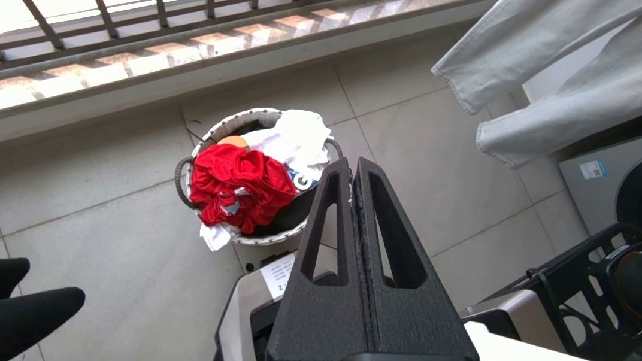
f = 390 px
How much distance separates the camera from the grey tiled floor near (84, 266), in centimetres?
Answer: 119.6cm from the camera.
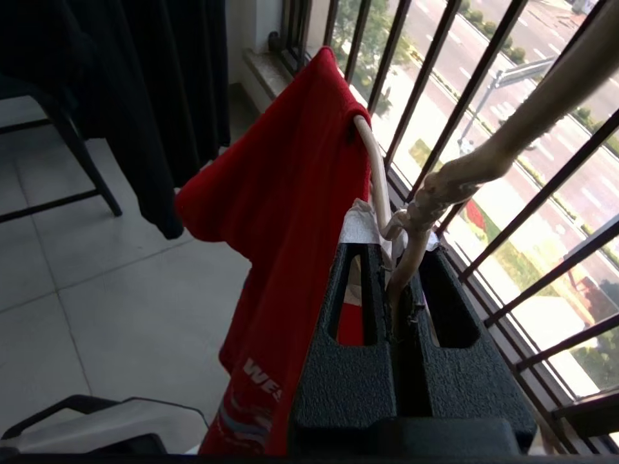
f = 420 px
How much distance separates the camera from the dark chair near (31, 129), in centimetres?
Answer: 160.7cm from the camera.
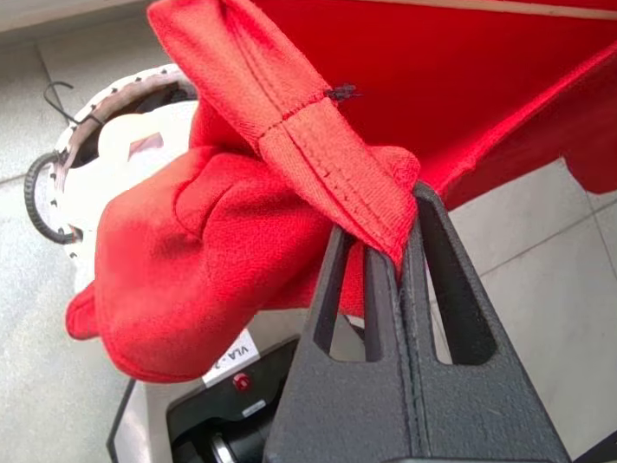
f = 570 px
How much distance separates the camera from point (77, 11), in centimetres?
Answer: 107.7cm from the camera.
